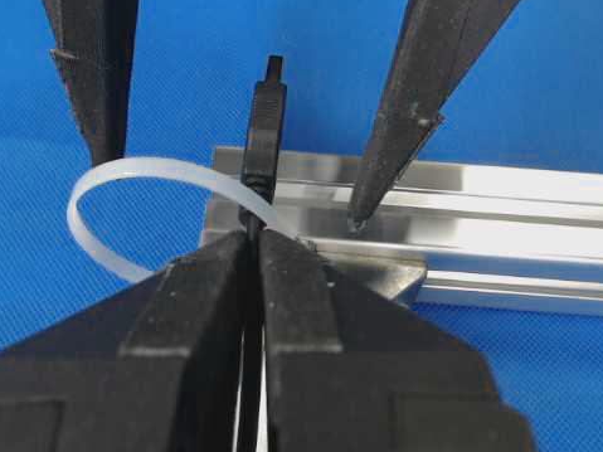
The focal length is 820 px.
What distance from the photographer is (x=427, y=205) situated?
0.712ft

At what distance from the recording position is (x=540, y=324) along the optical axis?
232 millimetres

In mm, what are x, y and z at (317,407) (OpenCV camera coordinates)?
(1, 17, 75)

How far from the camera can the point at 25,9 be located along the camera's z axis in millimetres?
294

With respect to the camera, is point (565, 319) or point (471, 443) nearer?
point (471, 443)

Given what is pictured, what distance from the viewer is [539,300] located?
0.22m

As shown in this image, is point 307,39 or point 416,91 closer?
point 416,91

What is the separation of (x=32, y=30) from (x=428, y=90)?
0.635 ft

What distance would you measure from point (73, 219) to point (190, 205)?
0.250 feet

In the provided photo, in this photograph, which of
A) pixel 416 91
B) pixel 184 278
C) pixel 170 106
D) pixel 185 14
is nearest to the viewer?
pixel 184 278

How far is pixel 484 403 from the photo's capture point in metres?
0.07

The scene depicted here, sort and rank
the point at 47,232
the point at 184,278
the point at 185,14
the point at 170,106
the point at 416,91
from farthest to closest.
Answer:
the point at 185,14, the point at 170,106, the point at 47,232, the point at 416,91, the point at 184,278

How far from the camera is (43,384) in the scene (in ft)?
0.25

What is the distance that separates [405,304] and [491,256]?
2.7 centimetres

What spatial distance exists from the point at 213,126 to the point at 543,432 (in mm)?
136

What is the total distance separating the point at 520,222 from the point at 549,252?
0.01m

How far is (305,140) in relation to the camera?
0.27 meters

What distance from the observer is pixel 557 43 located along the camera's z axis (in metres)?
0.30

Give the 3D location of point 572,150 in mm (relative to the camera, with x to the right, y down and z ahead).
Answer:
(88, -25, 269)

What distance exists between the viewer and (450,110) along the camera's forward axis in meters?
0.28

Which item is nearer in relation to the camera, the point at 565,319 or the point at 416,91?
the point at 416,91

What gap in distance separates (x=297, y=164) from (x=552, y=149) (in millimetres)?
95

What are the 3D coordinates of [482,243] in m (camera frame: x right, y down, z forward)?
(0.046, 0.004, 0.211)
